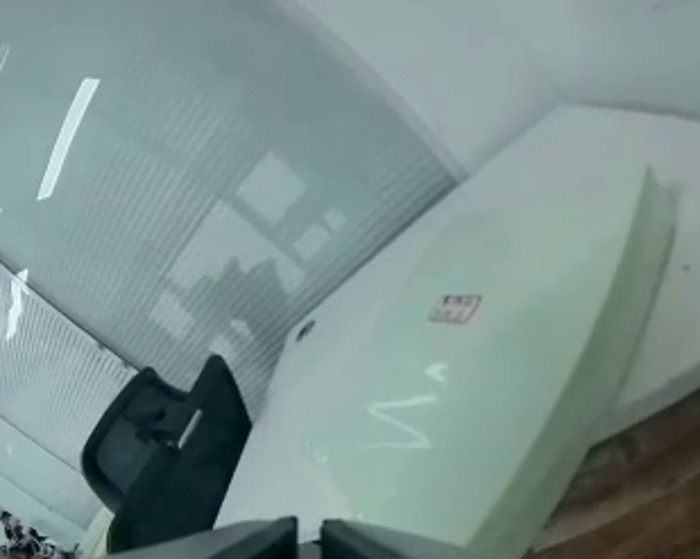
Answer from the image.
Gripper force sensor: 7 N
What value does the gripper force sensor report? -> 7 N
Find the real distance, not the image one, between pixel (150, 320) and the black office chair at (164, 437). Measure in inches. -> 19.8
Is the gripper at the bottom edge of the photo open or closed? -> Nearly closed, with a narrow gap
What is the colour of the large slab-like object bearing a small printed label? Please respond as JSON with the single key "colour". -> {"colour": "pale green"}
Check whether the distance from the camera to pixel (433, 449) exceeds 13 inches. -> No.
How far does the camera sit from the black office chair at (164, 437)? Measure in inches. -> 21.1
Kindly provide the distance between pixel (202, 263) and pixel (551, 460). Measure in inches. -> 34.3
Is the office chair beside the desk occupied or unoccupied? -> Unoccupied
